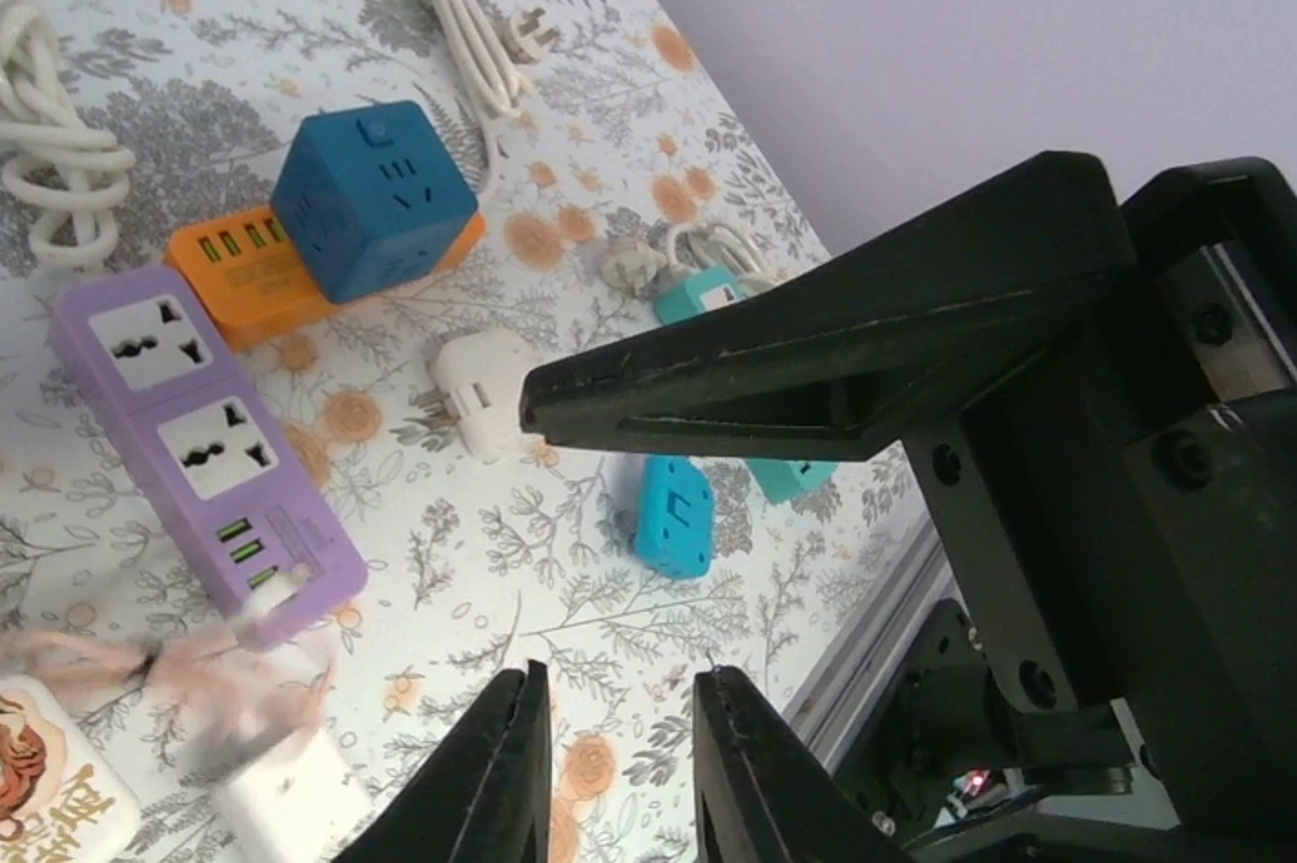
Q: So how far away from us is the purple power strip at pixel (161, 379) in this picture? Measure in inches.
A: 12.0
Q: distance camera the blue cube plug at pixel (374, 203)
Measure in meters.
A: 0.319
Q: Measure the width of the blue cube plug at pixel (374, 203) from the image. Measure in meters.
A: 0.080
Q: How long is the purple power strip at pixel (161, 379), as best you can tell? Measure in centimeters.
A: 15.8
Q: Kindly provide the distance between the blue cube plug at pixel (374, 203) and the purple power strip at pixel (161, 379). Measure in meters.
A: 0.108
